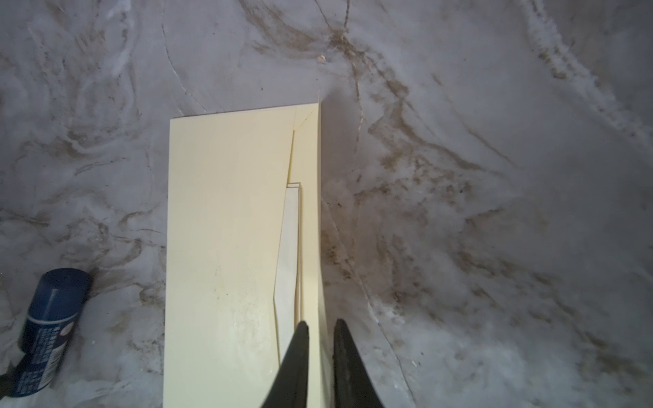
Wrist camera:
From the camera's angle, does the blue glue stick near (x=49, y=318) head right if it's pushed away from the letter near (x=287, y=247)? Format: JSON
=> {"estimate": "no"}
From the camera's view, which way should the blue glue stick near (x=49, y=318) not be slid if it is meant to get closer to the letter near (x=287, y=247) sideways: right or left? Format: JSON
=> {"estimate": "left"}
